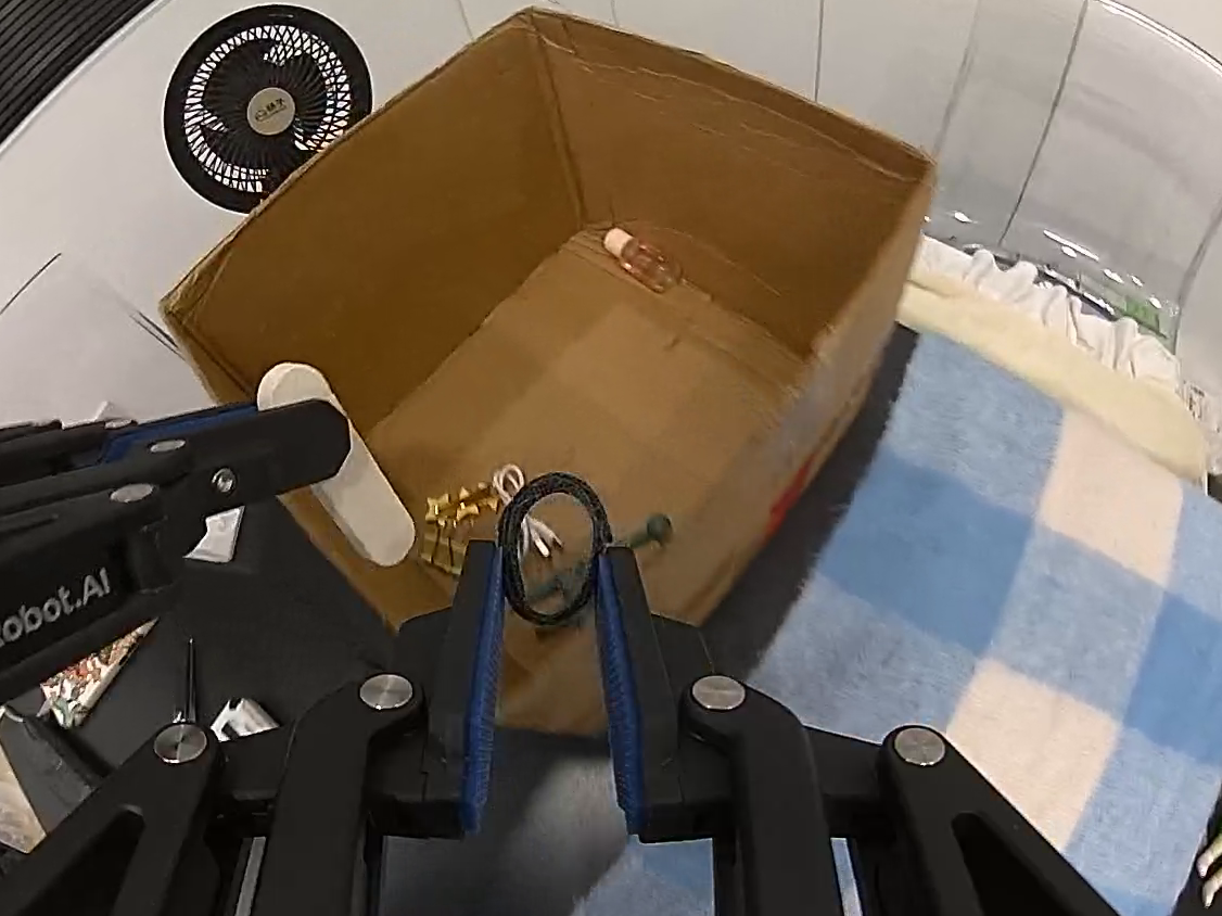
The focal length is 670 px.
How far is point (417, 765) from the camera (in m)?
0.071
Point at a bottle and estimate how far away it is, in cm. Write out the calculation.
Location: (637, 257)
Edge pixels: (606, 233), (674, 285)
Size in the image = √((674 - 606)² + (285 - 233)²) = 86 px
Physical size ≈ 6.4 cm
Depth = focal length · physical size / size in the image = 670 · 6.4 / 86 = 49.9 cm
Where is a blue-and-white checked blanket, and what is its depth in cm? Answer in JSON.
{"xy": [1017, 586], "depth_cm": 32.9}
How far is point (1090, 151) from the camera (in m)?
0.737
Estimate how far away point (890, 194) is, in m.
0.279
